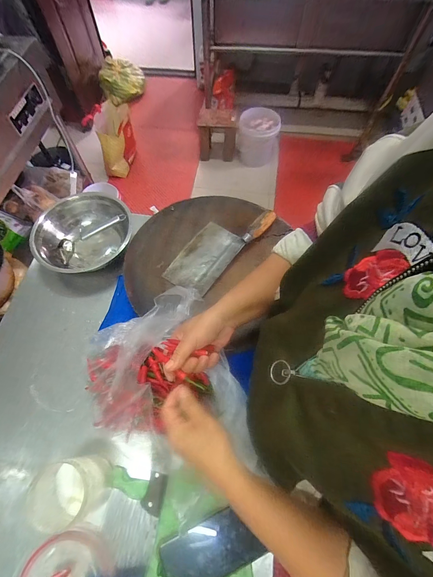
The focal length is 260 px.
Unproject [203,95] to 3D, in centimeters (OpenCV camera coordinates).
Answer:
(-10.7, -145.6, 207.8)

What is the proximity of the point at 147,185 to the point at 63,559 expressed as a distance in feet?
6.29

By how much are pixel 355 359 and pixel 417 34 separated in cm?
289.1

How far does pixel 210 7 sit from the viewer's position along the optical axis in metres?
1.28

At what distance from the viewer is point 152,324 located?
1.494 feet

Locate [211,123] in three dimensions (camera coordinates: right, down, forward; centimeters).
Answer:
(-3.7, -99.5, 165.3)

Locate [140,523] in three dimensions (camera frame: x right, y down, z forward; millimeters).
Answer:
(-120, 373, 389)

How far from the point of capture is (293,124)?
6.253 ft

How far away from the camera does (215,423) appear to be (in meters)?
0.32

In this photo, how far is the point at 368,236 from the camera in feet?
0.79

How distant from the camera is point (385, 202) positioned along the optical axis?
231 millimetres

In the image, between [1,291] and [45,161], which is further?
[45,161]

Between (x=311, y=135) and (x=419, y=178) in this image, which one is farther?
(x=311, y=135)

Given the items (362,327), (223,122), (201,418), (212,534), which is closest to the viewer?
(362,327)

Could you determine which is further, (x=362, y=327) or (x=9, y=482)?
(x=9, y=482)

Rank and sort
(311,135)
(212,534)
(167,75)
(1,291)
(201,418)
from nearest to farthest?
(201,418) → (212,534) → (1,291) → (311,135) → (167,75)

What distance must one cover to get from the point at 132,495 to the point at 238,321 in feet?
1.08

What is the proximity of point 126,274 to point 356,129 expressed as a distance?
214.0 cm

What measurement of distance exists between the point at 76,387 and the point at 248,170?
5.915ft

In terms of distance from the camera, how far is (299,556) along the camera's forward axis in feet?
0.80

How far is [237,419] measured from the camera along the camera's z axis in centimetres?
41.4

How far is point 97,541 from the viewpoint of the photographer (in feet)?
1.23

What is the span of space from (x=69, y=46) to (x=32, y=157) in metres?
0.75
